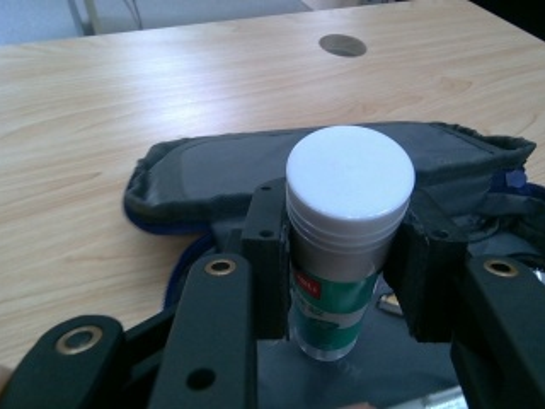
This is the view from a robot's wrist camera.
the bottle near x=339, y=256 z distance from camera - 3.2in
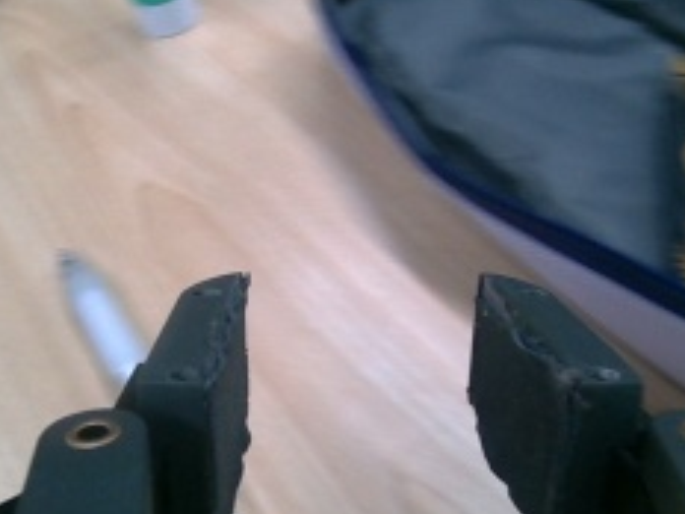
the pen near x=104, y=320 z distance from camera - 6.9in
